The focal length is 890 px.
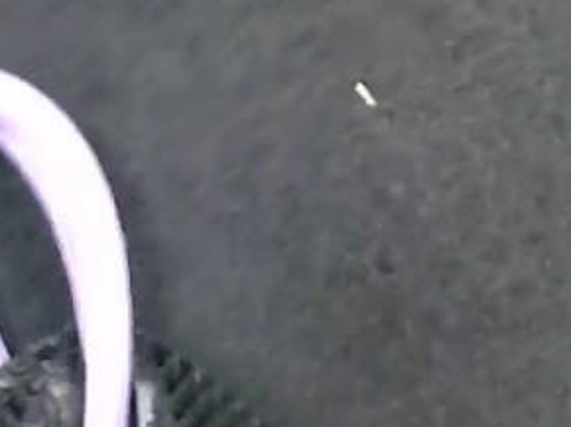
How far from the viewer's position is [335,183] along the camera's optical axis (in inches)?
5.66

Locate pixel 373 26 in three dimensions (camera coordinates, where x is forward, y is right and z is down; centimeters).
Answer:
(14.2, 1.3, -2.9)

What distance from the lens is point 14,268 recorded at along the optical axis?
135 mm

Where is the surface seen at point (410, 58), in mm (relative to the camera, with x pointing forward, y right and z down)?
(144, 19, -24)

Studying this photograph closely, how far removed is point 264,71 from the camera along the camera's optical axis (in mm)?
138

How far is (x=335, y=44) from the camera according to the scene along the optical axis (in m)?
0.141

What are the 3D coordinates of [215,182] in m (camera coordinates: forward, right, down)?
(0.138, -0.011, -0.005)

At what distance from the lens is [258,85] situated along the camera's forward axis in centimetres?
13.8

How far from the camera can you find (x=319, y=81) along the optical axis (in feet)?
0.462

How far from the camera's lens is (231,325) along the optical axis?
0.466 feet

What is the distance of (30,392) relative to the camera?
11.4 centimetres

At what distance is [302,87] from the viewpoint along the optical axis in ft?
0.460
